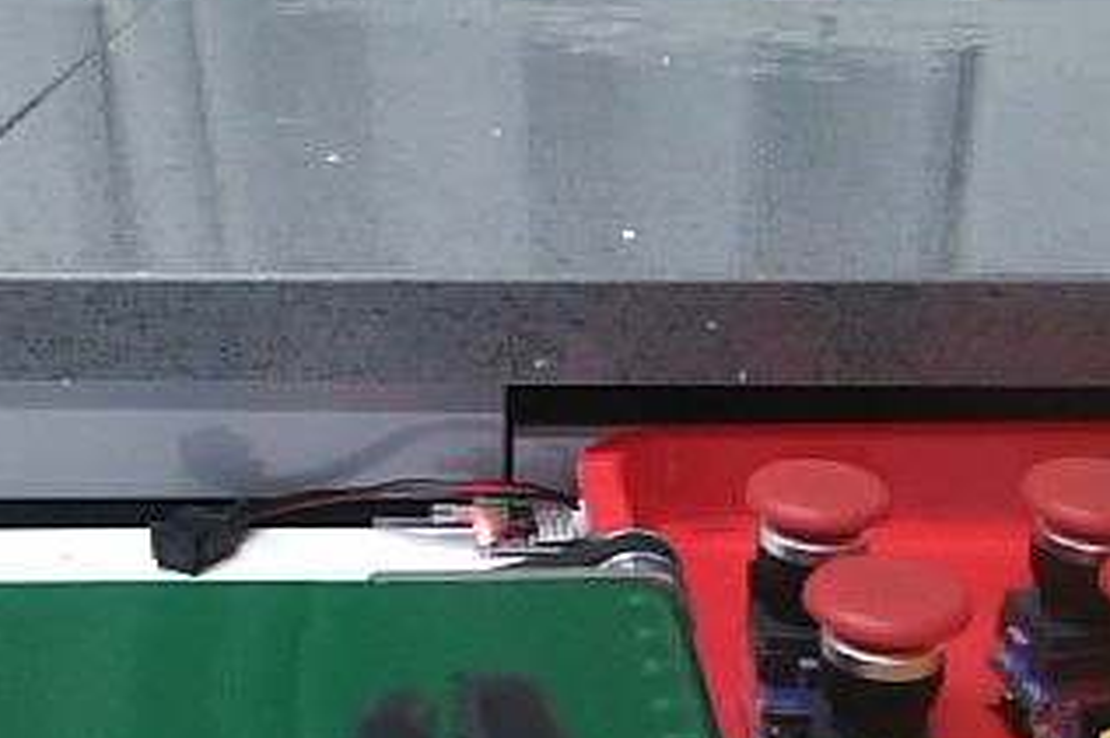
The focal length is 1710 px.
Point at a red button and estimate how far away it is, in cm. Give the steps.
Pixel: (891, 603)
Edge pixels: (807, 605), (968, 605)
Span in the image = 968 - 807 = 161 px
Real span ≈ 3.6 cm
Depth = focal length × real span / span in the image = 1710 × 3.6 / 161 = 38.2 cm
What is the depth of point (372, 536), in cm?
60.5
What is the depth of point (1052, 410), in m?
0.60
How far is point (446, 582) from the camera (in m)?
0.42
